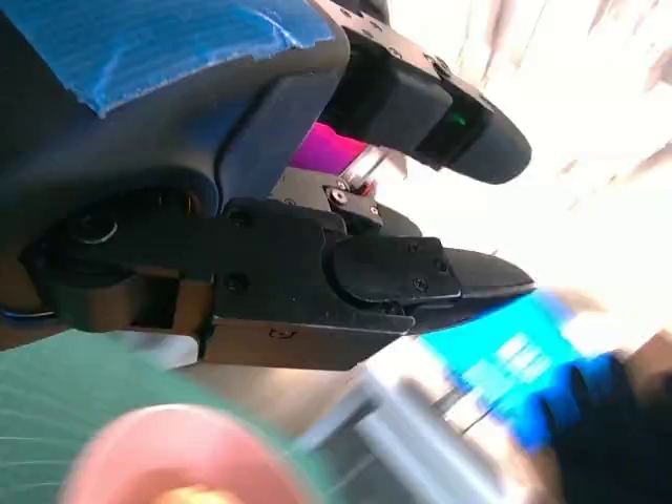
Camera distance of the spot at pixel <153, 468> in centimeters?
27.0 centimetres
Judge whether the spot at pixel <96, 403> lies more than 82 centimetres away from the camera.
No
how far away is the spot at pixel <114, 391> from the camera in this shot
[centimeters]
38.4 centimetres
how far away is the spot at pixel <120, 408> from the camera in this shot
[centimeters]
37.3 centimetres
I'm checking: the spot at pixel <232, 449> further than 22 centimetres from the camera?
Yes
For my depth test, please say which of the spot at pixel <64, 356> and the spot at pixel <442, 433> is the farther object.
The spot at pixel <442, 433>
